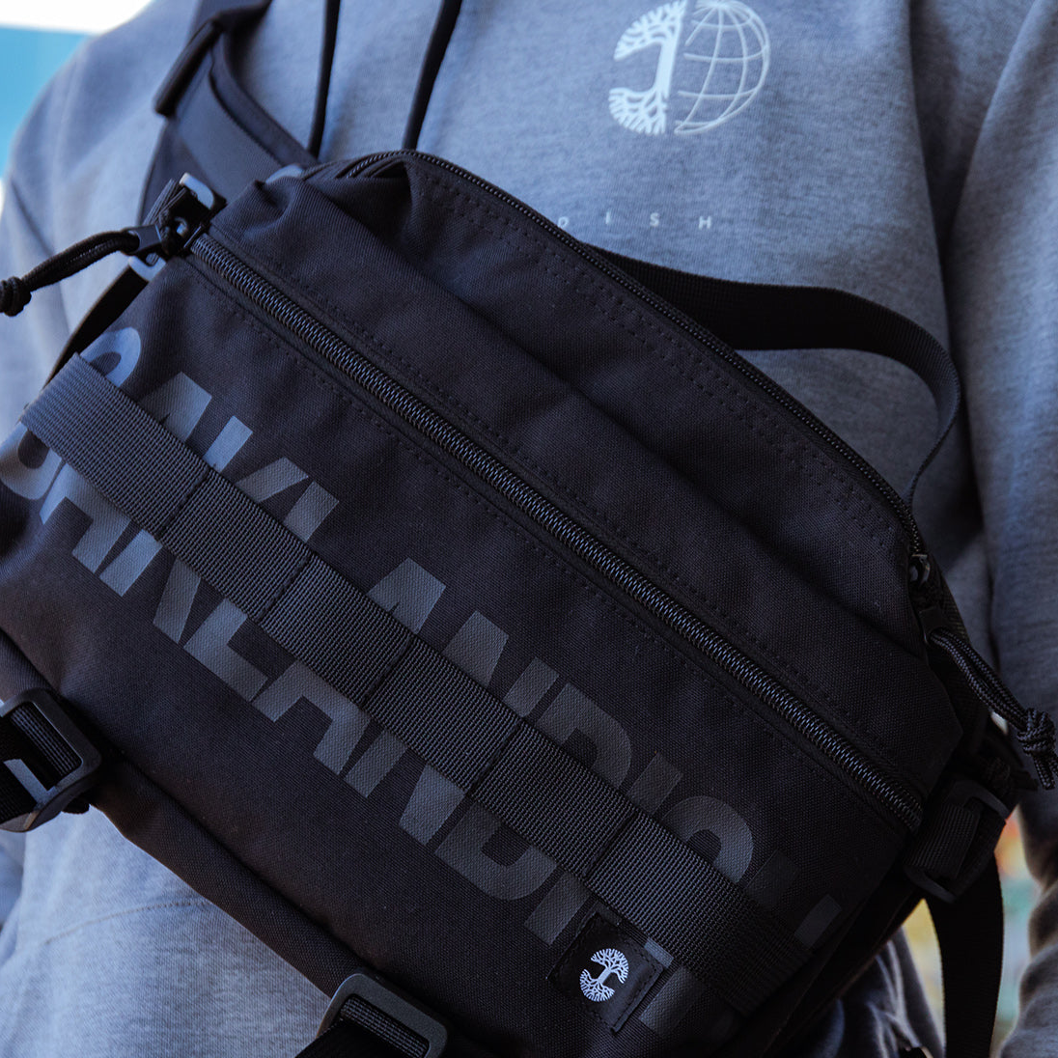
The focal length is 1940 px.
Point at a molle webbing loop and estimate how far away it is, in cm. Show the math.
Location: (417, 687)
Opposite edges: (41, 396), (780, 979)
Apparent span = sqrt((780 - 41)^2 + (979 - 396)^2) = 941 px
Actual span: about 22.1 cm
Distance = focal length * actual span / apparent span = 1940 * 22.1 / 941 = 45.6 cm
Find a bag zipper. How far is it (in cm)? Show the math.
Location: (560, 529)
Opposite edges: (197, 238), (918, 815)
Apparent span = sqrt((918 - 197)^2 + (815 - 238)^2) = 923 px
Actual span: about 21.9 cm
Distance = focal length * actual span / apparent span = 1940 * 21.9 / 923 = 46.0 cm
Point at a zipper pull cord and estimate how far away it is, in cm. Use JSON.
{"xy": [60, 267], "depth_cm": 50.2}
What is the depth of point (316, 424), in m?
0.472
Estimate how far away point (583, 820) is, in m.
0.447
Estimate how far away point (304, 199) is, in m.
0.490
